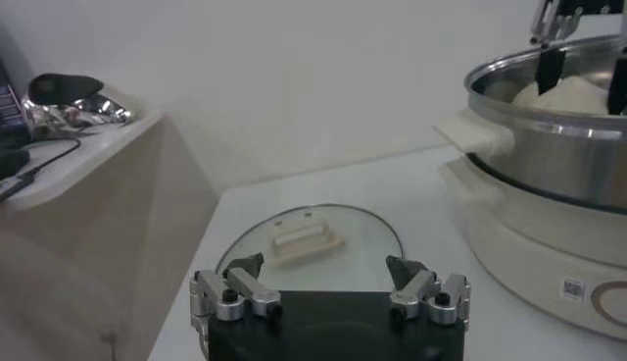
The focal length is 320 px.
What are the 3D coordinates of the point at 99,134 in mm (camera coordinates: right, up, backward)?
(-367, 79, -543)

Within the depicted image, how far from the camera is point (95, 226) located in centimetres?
78.1

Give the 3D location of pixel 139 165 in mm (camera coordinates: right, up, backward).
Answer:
(-388, 36, -709)

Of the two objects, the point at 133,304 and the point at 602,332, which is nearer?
the point at 602,332

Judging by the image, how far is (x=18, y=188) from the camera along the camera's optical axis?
14.81 inches

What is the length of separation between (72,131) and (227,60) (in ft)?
1.009

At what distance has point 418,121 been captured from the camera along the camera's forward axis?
671mm

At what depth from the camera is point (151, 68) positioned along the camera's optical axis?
611 mm

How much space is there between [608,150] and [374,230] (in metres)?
0.318

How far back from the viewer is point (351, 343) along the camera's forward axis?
0.127 m

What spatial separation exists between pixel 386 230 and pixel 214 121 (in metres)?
0.412

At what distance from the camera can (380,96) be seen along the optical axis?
645 mm

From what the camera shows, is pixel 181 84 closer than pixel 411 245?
No

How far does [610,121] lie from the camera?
21.1 cm

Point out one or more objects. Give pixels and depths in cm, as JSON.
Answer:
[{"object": "steamer", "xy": [549, 137], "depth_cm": 24.6}, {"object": "cover", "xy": [313, 245], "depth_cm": 45.5}]

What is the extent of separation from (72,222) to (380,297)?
875 mm

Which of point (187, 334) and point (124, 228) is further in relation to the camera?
point (124, 228)

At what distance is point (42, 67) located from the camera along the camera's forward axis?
0.605m
